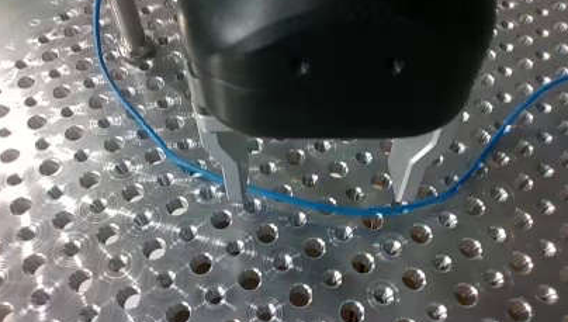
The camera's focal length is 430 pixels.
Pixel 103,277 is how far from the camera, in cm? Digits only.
16.4
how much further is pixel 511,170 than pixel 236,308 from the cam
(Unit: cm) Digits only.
3.7
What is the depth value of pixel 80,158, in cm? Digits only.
19.4
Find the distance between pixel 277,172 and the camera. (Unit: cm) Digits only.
19.2
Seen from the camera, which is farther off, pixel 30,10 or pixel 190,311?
pixel 30,10
